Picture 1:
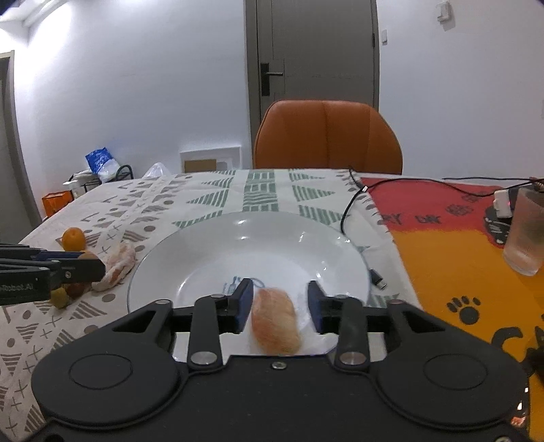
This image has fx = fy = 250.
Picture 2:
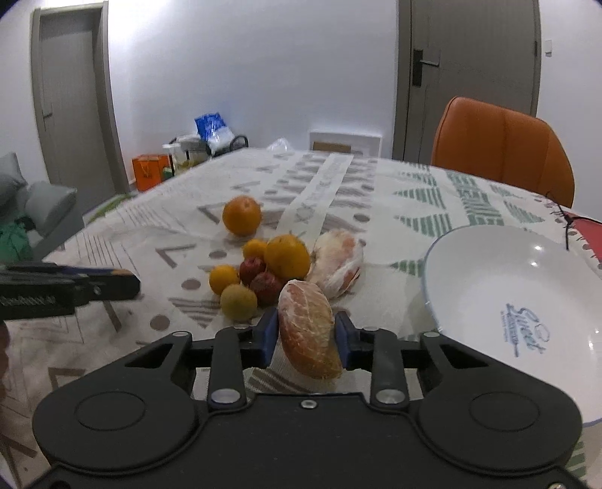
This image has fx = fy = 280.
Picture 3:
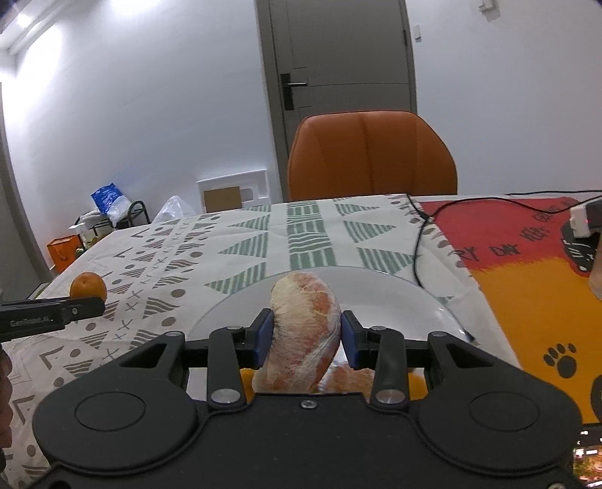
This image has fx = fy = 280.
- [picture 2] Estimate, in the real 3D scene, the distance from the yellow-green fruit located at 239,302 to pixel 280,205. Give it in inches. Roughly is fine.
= 7
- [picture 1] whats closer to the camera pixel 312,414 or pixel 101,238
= pixel 312,414
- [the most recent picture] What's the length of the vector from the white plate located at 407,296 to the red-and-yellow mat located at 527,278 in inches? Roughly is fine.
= 7
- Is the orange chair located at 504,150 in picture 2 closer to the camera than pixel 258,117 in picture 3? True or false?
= True.
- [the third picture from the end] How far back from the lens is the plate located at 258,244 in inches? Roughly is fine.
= 11
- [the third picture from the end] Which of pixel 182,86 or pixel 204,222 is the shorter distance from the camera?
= pixel 204,222
